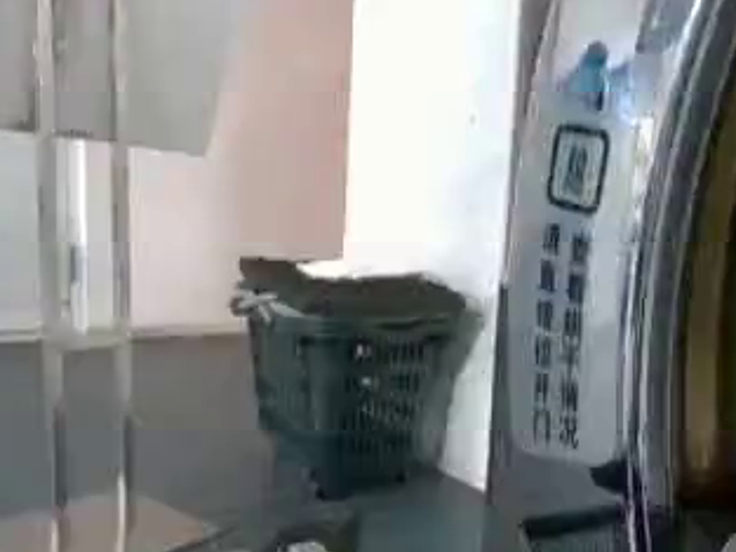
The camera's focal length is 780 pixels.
<question>Quick sanity check: the surface at (393, 322) more than 110 cm out from the camera? Return JSON.</question>
<answer>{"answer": true}</answer>
<question>From where the camera stands, is the surface at (38, 109) or the surface at (196, 517) closer? Return JSON.</question>
<answer>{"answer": "surface at (38, 109)"}</answer>
<question>Tell me: the surface at (215, 454) or the surface at (76, 3), which is nearer the camera? Return JSON.</question>
<answer>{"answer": "surface at (76, 3)"}</answer>
<question>From the camera, how far is the surface at (158, 104) in centimeters? Return JSON.</question>
<answer>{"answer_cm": 139}</answer>
<question>Find the depth of the surface at (309, 372). Give it in centimeters. Return JSON.</question>
<answer>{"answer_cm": 151}</answer>
<question>What is the distance between the surface at (196, 517) and the surface at (309, 372), measured point to point in centimeters? Return JSON.</question>
<answer>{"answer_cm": 33}</answer>
<question>Tell me how far it is between the surface at (393, 322) and the surface at (215, 454). Give it in centimeters. Return JSON.</question>
<answer>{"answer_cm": 58}</answer>
